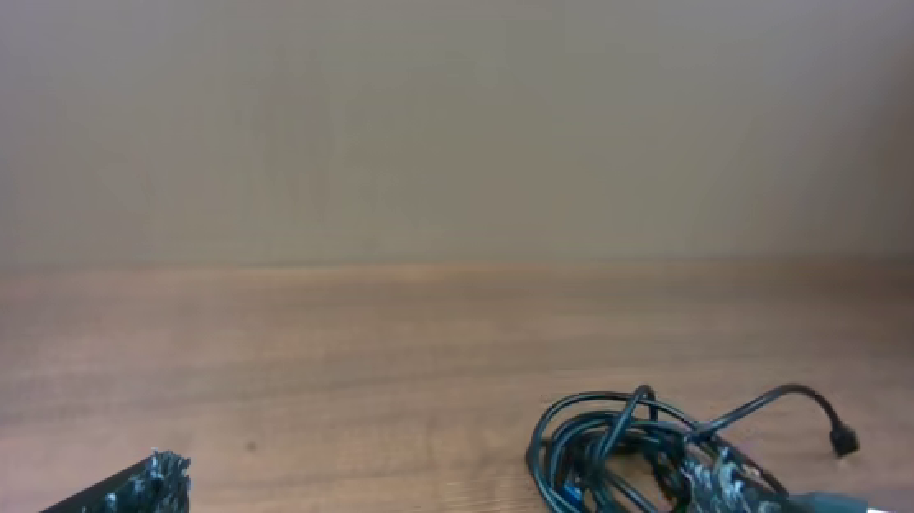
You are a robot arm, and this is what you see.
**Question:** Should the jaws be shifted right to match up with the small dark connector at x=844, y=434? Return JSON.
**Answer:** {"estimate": true}

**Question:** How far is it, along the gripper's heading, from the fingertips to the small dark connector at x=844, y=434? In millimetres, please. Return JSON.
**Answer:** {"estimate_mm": 219}

